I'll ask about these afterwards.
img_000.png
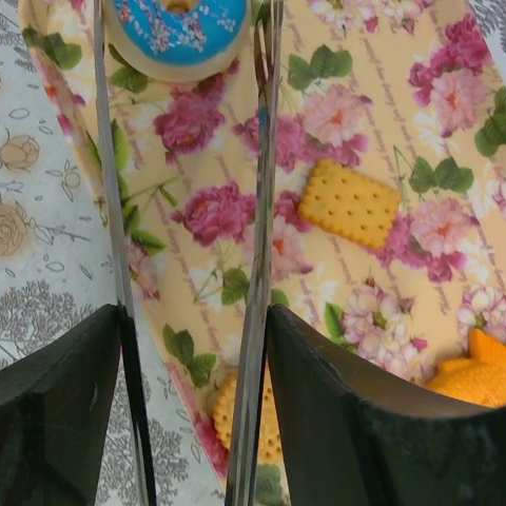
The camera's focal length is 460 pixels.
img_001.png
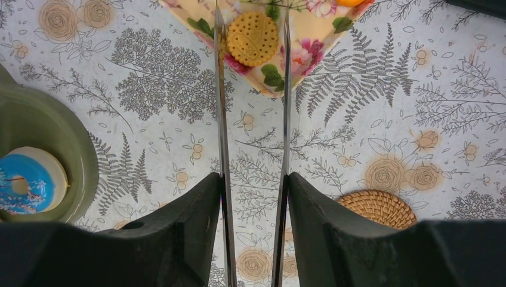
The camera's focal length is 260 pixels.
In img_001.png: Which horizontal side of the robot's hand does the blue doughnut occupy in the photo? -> left
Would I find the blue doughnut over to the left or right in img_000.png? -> left
